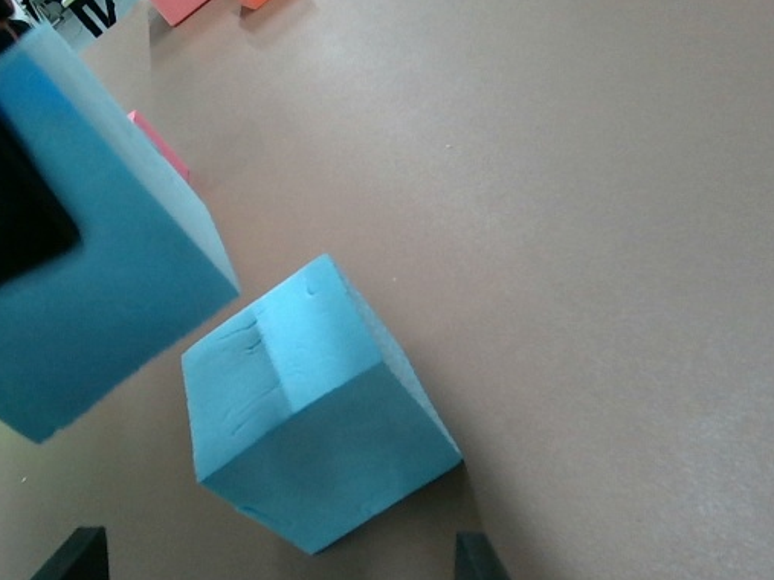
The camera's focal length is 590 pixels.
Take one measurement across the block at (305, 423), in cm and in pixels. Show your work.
True size: about 7.9 cm
Opposite edges: (234, 317), (368, 517)
Apparent size = sqrt((368 - 234)^2 + (517 - 317)^2) = 241 px
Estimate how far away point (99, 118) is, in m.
0.133
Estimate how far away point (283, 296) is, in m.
0.193
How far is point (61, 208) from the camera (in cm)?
12.8
